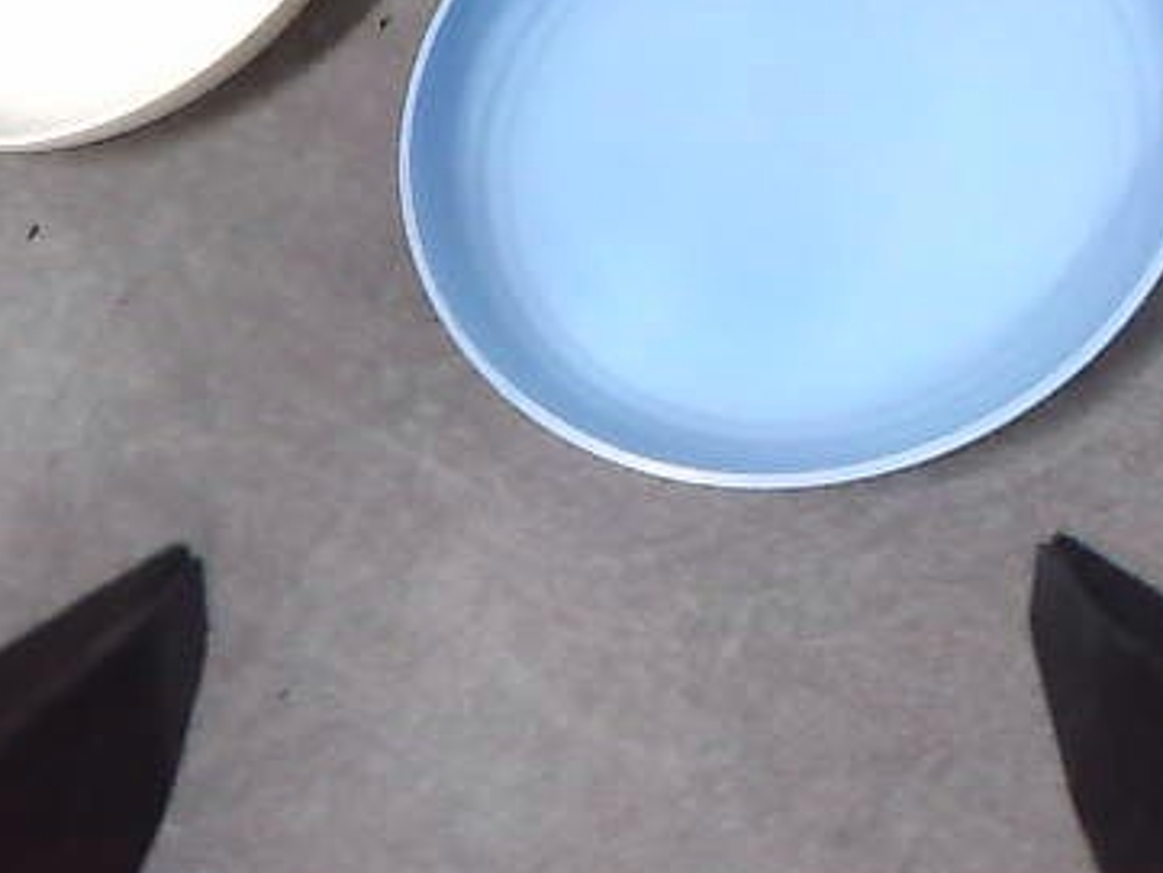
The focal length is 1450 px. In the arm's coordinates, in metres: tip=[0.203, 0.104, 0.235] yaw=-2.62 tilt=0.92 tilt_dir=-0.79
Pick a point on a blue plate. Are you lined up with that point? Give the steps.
Blue plate: pixel (816, 117)
Where the gripper would land if lowered straight down: (939, 865)
Error right in the picture ≈ -0.012 m
Error up in the picture ≈ 0.176 m
Picture right, in the arm's axes = (cos(yaw), sin(yaw)) = (cos(-2.62), sin(-2.62)) = (-0.867, -0.498)
Picture up, in the arm's axes = (-sin(yaw), cos(yaw)) = (0.498, -0.867)
Move = error right × picture right + error up × picture up = -0.012 × (-0.867, -0.498) + 0.176 × (0.498, -0.867) = (0.098, -0.147) m
New position = tip + move = (0.203, 0.104) + (0.098, -0.147) = (0.301, -0.043) m
Distance to move = √(0.098² + (-0.147)²) = 0.177 m
Lined up (within 0.02 m)? 0.177 ≥ 0.02, so no
